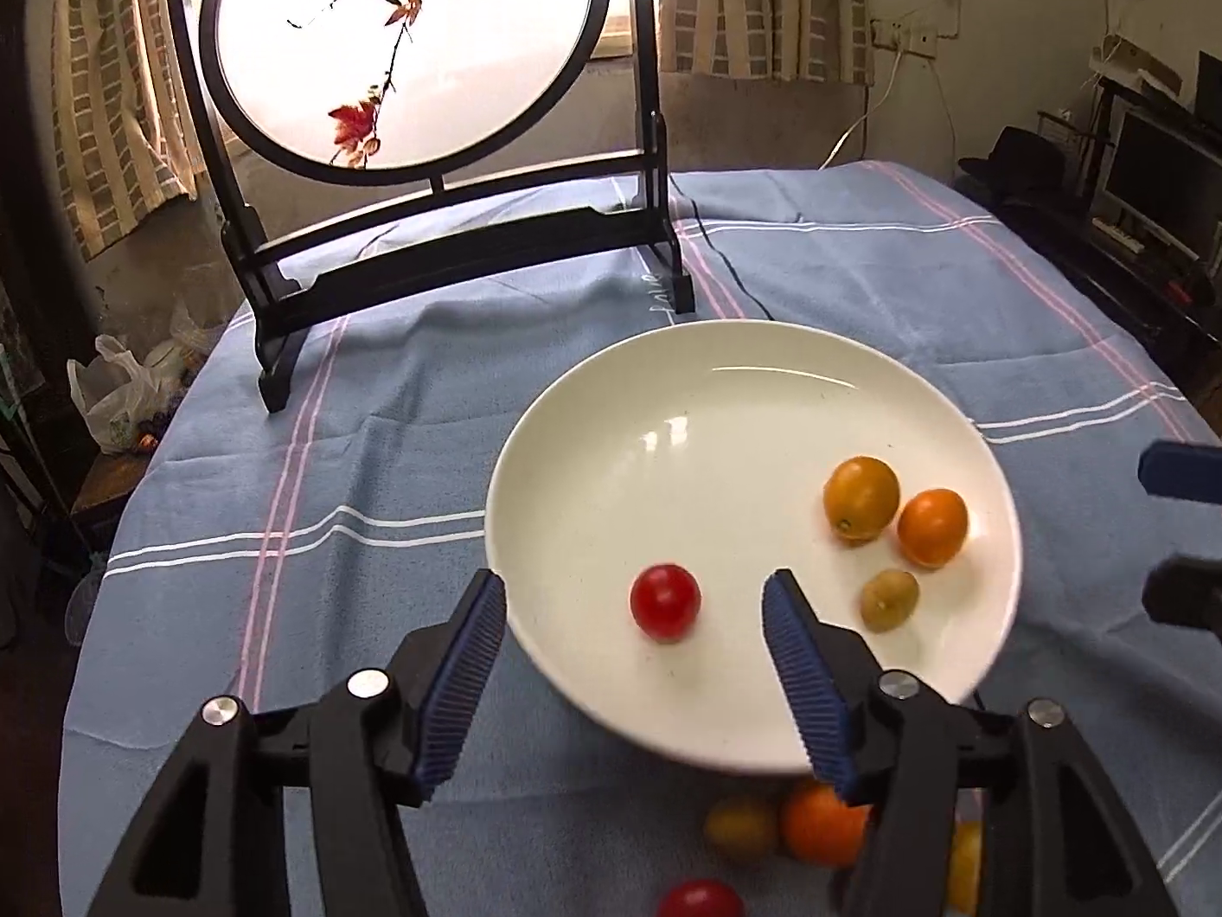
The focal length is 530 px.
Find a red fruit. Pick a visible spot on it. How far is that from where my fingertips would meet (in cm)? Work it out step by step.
Where the fingertips would meet: pixel (631, 587), depth ≈ 13.1 cm
Red fruit: pixel (666, 596), depth ≈ 20.2 cm
Ahead = object depth - fingertip depth = 20.2 - 13.1 = 7.1 cm
Right of the fingertips ≈ 1.3 cm
Down from the fingertips ≈ 2.3 cm
Straight-line distance = √(ahead² + right² + down²) = √(7.1² + 1.3² + 2.3²) = 7.6 cm
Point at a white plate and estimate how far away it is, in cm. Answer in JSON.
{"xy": [694, 444], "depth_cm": 29.3}
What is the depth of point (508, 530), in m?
0.230
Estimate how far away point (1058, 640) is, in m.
0.182
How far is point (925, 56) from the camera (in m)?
0.854
